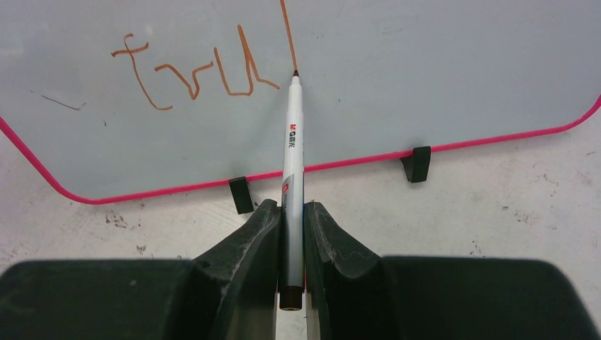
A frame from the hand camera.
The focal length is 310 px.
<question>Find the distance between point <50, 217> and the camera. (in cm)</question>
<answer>approx. 25.8 cm</answer>
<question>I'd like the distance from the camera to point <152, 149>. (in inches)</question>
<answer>approx. 8.4 in</answer>
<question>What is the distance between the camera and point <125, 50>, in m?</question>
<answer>approx. 0.168 m</answer>
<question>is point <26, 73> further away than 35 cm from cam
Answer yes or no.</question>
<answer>no</answer>
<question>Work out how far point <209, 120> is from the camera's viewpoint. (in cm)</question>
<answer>approx. 20.3 cm</answer>
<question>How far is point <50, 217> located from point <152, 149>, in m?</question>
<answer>approx. 0.130 m</answer>
